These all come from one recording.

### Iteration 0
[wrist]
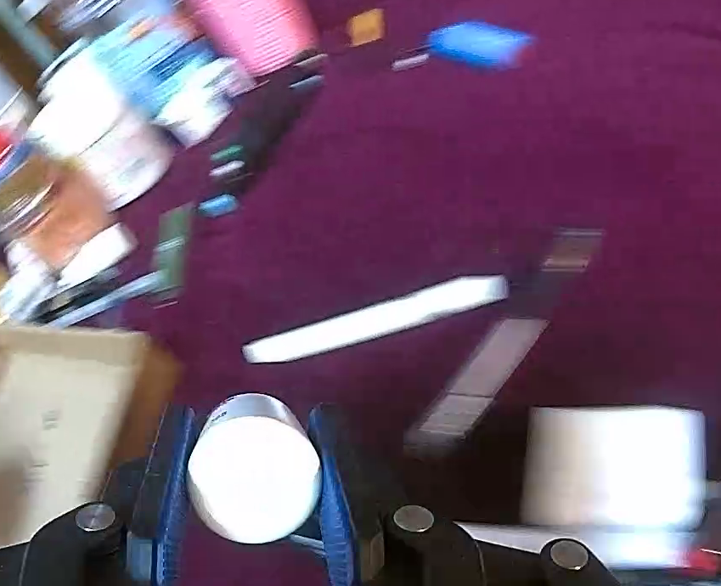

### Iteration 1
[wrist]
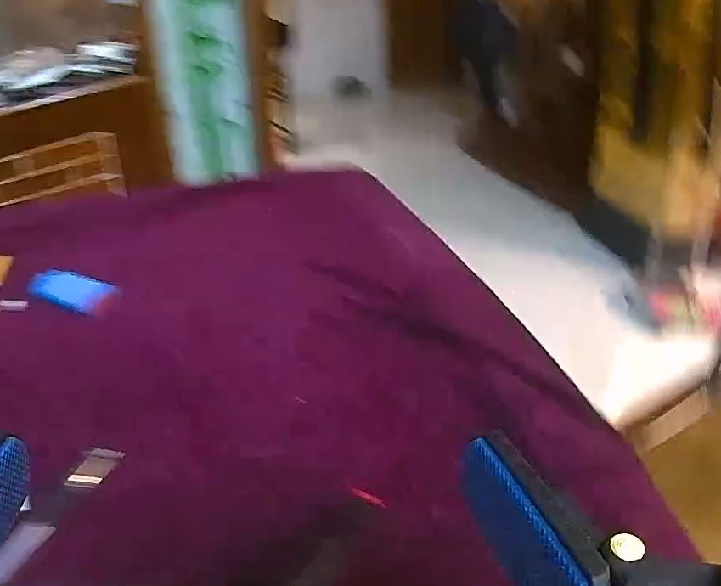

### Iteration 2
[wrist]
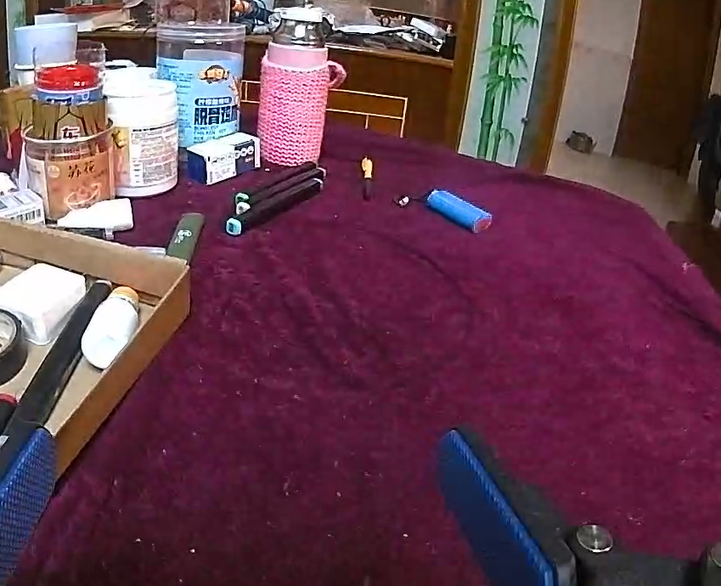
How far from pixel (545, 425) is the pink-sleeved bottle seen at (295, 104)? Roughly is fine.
roughly 17 inches
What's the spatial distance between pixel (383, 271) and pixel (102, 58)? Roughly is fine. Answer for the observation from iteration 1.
roughly 37 inches
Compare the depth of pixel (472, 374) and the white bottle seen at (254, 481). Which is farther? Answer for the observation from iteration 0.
pixel (472, 374)
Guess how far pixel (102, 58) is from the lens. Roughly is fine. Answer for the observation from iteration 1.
roughly 39 inches
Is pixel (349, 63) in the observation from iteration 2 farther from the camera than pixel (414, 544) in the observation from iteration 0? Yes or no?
yes
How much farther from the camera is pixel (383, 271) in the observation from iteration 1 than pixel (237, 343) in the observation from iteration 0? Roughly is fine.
5 inches
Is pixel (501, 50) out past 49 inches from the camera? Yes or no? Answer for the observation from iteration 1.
yes
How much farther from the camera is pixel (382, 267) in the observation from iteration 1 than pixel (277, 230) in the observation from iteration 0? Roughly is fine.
4 inches
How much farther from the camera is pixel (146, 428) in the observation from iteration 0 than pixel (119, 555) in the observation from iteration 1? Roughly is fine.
2 inches
